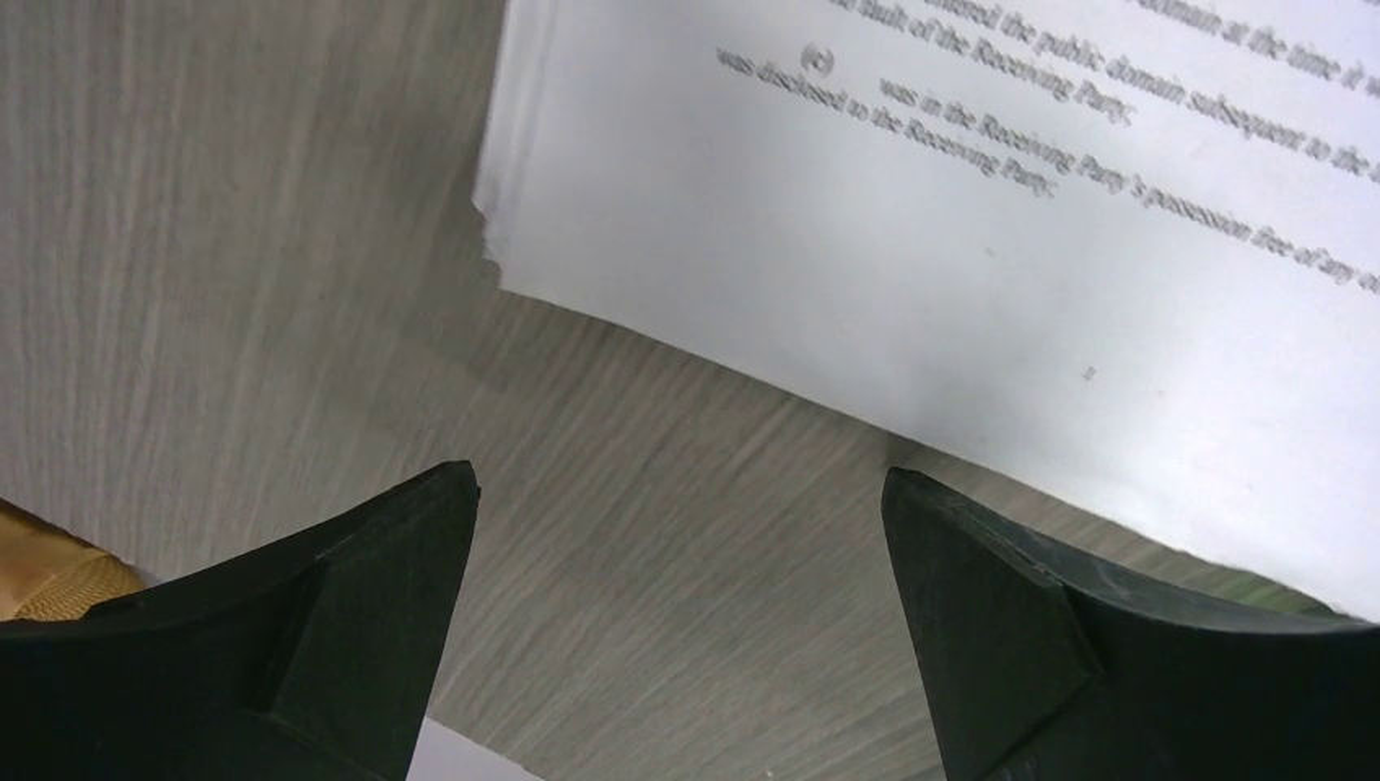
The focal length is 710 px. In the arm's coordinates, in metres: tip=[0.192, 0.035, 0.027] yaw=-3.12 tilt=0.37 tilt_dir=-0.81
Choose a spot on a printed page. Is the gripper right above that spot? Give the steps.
Printed page: pixel (998, 218)
Spot straight below the gripper: (693, 434)
Gap right in the picture ≈ 0.053 m
Gap up in the picture ≈ 0.057 m
Picture right, in the arm's axes = (cos(yaw), sin(yaw)) = (cos(-3.12), sin(-3.12)) = (-1.000, -0.022)
Picture up, in the arm's axes = (-sin(yaw), cos(yaw)) = (0.022, -1.000)
Move = gap right * picture right + gap up * picture up = 0.053 * (-1.000, -0.022) + 0.057 * (0.022, -1.000) = (-0.052, -0.058) m
New position = tip + move = (0.192, 0.035) + (-0.052, -0.058) = (0.140, -0.023) m
Length of the move = sqrt((-0.052)^2 + (-0.058)^2) = 0.078 m
Lined up (within 0.02 m)? 0.078 >= 0.02, so no
